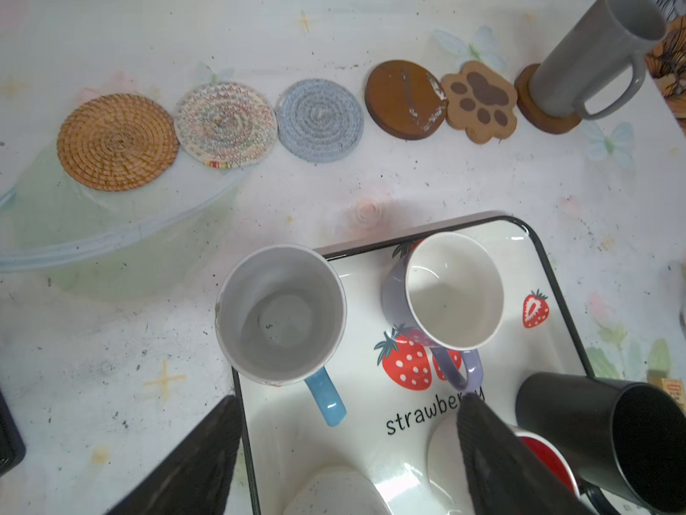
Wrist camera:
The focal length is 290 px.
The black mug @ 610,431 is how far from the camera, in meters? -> 0.206m.
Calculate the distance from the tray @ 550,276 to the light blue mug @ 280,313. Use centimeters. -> 30.5cm.
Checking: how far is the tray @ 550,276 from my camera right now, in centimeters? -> 32.7cm.
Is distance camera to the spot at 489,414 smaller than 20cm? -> Yes.
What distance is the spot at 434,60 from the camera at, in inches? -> 15.9in.
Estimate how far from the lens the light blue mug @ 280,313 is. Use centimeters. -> 28.3cm.
